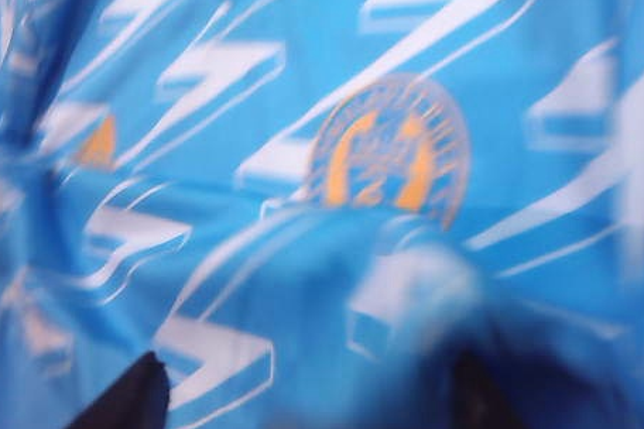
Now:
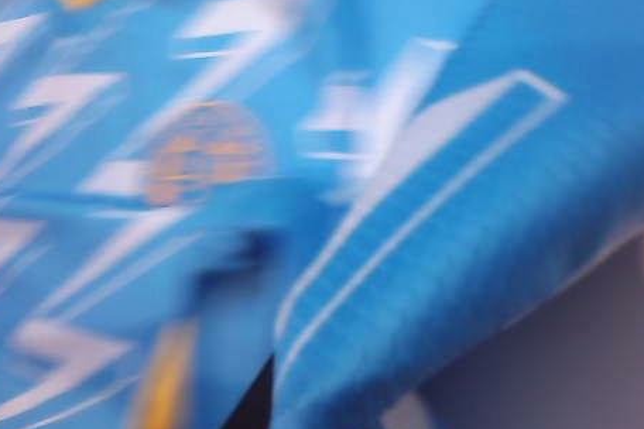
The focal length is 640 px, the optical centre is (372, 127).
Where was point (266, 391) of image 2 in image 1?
on the gripper
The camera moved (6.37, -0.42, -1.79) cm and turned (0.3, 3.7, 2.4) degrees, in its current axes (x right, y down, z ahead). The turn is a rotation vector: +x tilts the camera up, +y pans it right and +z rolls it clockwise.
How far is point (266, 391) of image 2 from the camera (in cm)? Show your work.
Match in image 1: it moves with the camera, so can't triangulate
Depth by eye ≈ 8.6 cm
